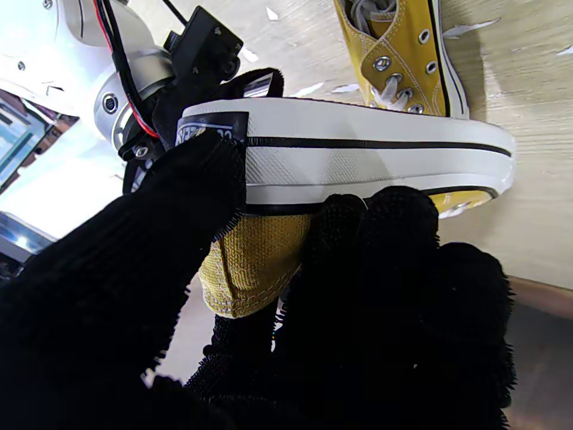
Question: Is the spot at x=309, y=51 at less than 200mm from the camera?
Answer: Nope

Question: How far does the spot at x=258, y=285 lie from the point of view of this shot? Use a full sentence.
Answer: The z-distance from the camera to the spot at x=258, y=285 is 4.5in.

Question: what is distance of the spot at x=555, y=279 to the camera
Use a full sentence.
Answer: The estimated depth of the spot at x=555, y=279 from the camera is 16.5in.

